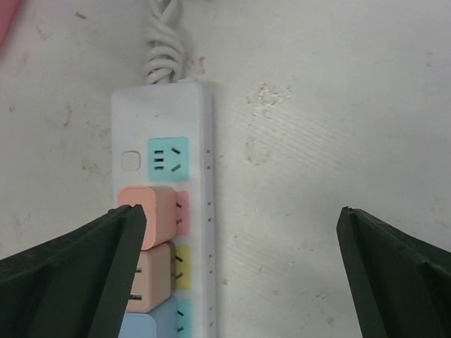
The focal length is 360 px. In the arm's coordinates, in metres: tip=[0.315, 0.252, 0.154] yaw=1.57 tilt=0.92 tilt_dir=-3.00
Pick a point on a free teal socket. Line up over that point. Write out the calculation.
Free teal socket: pixel (169, 149)
Going straight down, the gripper lands at: (274, 197)
Offset right in the picture: about -0.079 m
Offset up in the picture: about 0.039 m
Picture right, in the arm's axes = (cos(yaw), sin(yaw)) = (cos(1.57), sin(1.57)) = (0.001, 1.000)
Picture up, in the arm's axes = (-sin(yaw), cos(yaw)) = (-1.000, 0.001)
Move = offset right * picture right + offset up * picture up = -0.079 * (0.001, 1.000) + 0.039 * (-1.000, 0.001) = (-0.039, -0.079) m
New position = tip + move = (0.315, 0.252) + (-0.039, -0.079) = (0.276, 0.173) m
Distance to move = sqrt((-0.039)^2 + (-0.079)^2) = 0.088 m
Already lined up (within 0.02 m)? 0.088 >= 0.02, so no
